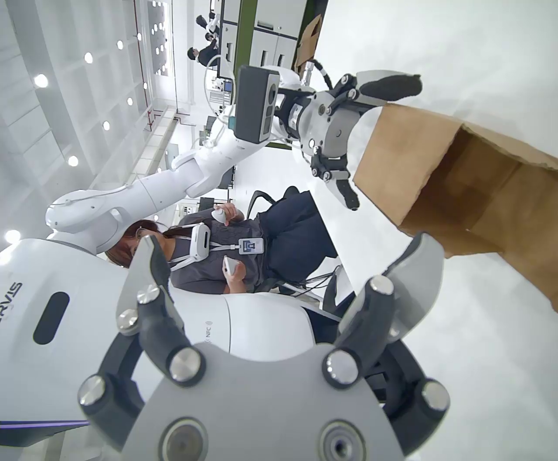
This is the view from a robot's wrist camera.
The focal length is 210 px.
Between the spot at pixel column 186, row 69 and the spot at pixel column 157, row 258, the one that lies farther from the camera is the spot at pixel column 186, row 69.
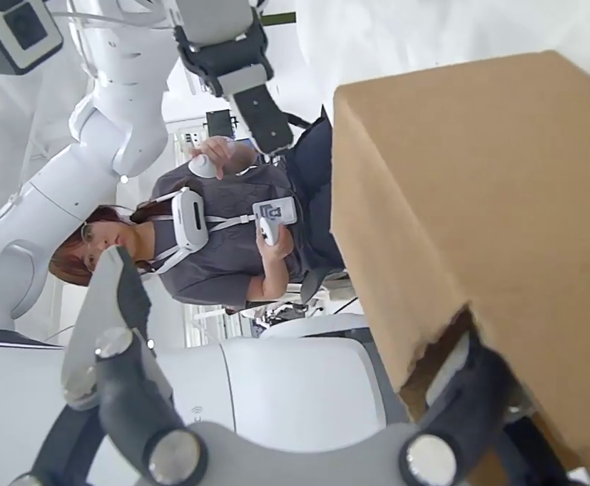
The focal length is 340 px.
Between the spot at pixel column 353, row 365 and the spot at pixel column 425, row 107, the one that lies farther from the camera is the spot at pixel column 353, row 365.
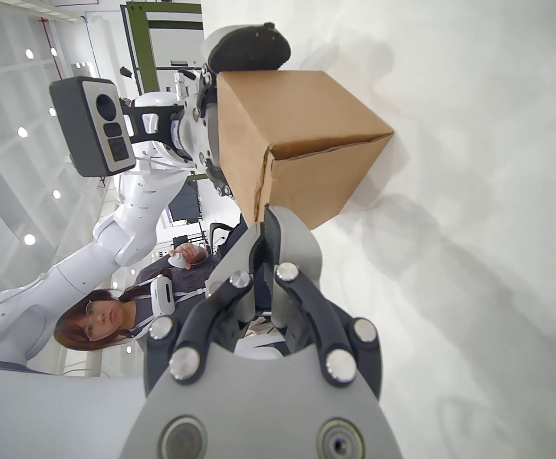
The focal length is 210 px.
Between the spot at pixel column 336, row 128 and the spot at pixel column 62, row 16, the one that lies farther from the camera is the spot at pixel column 62, row 16.
